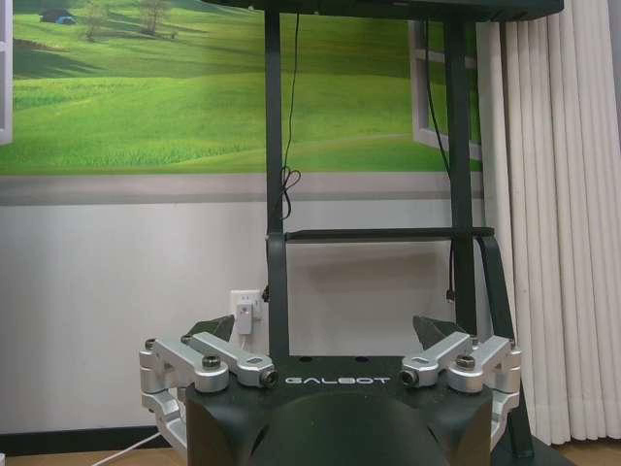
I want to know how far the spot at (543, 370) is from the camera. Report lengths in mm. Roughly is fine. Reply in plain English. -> The distance between the lens and the spot at (543, 370) is 997 mm.
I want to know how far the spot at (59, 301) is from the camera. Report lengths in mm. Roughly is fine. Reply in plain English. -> The distance between the lens and the spot at (59, 301) is 1060 mm.
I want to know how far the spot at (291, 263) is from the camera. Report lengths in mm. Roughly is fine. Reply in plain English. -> The distance between the lens and the spot at (291, 263) is 1114 mm.
